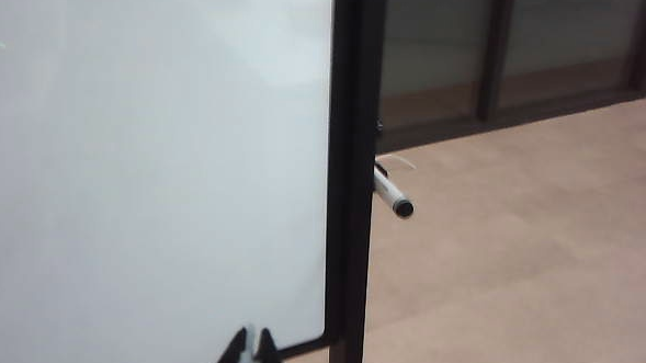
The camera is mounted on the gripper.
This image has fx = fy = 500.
> Figure out the distance from the fingertips to the whiteboard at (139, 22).
Options: 26.4 cm | 46.3 cm
26.4 cm
